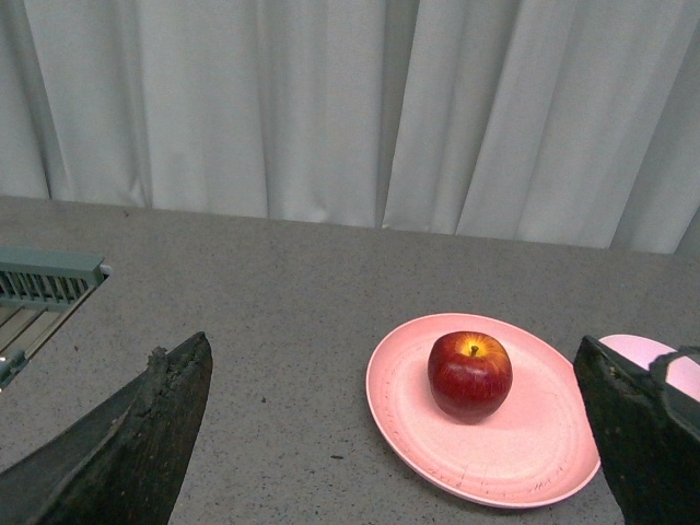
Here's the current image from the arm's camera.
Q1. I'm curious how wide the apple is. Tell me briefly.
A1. A gripper closing on the apple needs an opening of about 7.5 cm.

